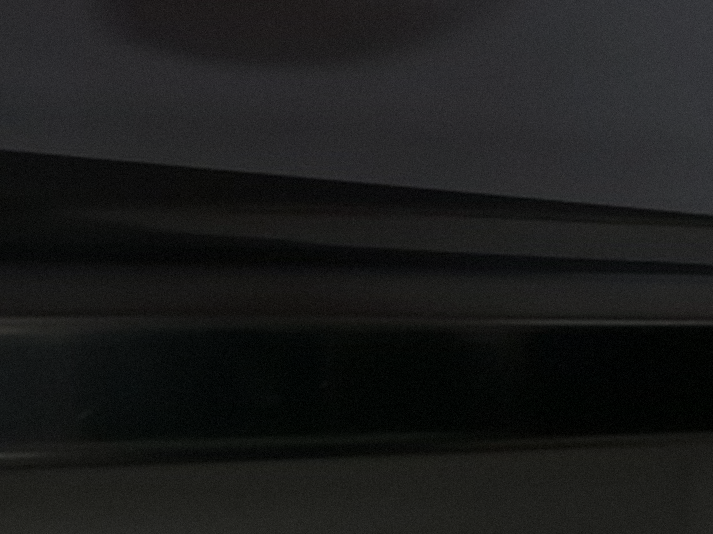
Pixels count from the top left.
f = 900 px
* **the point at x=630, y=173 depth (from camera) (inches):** 4
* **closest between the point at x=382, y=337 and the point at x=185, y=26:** point at x=382, y=337
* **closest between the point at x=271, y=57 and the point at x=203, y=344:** point at x=203, y=344
